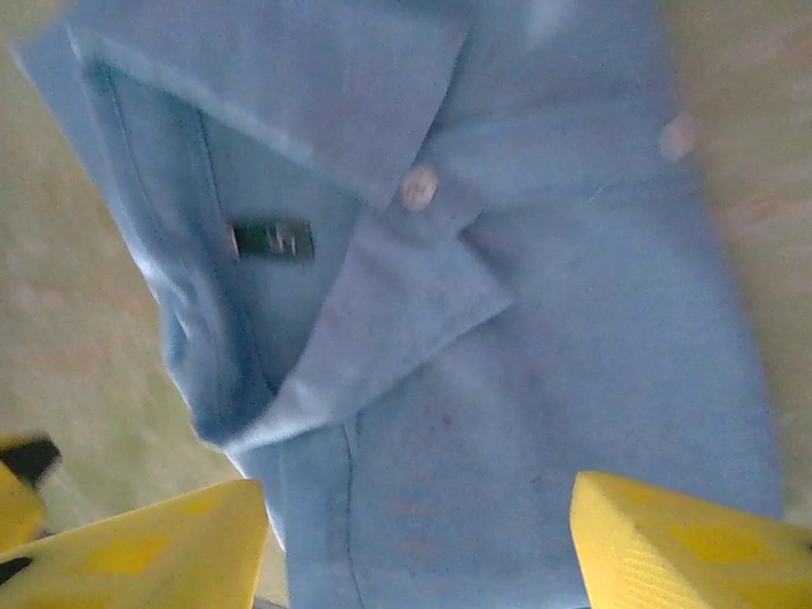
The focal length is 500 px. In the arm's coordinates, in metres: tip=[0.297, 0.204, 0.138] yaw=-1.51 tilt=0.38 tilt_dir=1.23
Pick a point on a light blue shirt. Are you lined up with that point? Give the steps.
Light blue shirt: pixel (511, 317)
Where the gripper would land: (507, 331)
Error right in the picture ~ 0.001 m
Error up in the picture ~ 0.005 m
Picture right, in the arm's axes = (cos(yaw), sin(yaw)) = (cos(-1.51), sin(-1.51)) = (0.061, -0.998)
Picture up, in the arm's axes = (-sin(yaw), cos(yaw)) = (0.998, 0.061)
Move = error right * picture right + error up * picture up = 0.001 * (0.061, -0.998) + 0.005 * (0.998, 0.061) = (0.005, -0.001) m
Goal = tip + move = (0.297, 0.204) + (0.005, -0.001) = (0.302, 0.203) m
Length of the move = sqrt(0.005**2 + (-0.001)**2) = 0.005 m
Lined up (within 0.02 m)? 0.005 < 0.02, so yes
